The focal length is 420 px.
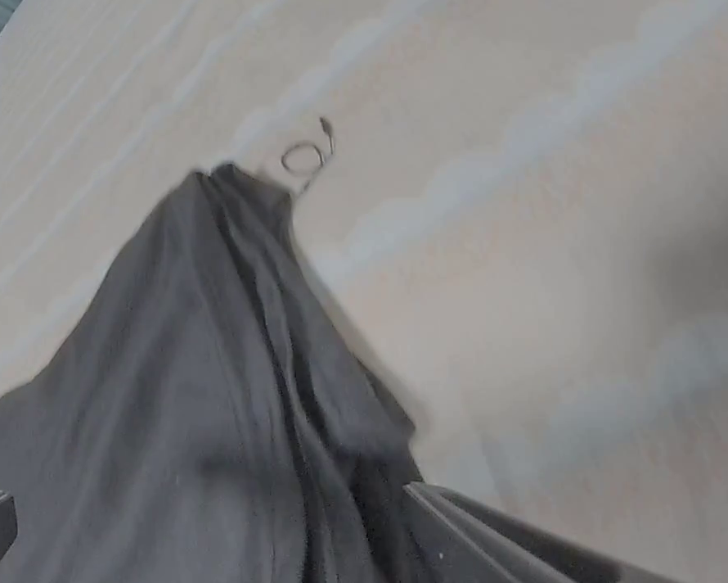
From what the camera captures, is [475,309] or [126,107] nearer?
[475,309]

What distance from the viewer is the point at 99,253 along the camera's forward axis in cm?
20.9

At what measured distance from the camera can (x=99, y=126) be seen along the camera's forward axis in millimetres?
253

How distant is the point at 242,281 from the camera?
0.454ft

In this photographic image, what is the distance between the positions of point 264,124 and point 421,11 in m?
0.080

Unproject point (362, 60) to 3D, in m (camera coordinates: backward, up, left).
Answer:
(-0.161, 0.091, -0.004)

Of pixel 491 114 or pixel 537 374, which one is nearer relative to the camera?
pixel 537 374

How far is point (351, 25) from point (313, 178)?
7.3 cm

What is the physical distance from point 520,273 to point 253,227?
87mm

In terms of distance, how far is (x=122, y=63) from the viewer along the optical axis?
10.39 inches

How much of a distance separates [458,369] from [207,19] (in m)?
0.243

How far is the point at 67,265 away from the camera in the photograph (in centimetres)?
22.4

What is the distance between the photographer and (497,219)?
5.00 inches

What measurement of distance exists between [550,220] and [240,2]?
205 millimetres

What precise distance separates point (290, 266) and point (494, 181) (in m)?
0.069

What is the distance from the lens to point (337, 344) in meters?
0.128

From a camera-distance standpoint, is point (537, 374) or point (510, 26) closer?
point (537, 374)

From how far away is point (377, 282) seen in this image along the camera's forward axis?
0.137 metres

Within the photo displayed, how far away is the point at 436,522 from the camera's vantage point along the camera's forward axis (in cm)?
8.5

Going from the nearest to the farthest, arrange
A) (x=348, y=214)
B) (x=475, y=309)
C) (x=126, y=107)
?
(x=475, y=309) < (x=348, y=214) < (x=126, y=107)

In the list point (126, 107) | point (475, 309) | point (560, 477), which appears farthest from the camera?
point (126, 107)

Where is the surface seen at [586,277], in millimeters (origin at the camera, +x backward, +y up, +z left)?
(-114, 3, -59)

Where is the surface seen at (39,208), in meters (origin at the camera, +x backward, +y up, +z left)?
(-0.268, 0.070, 0.254)
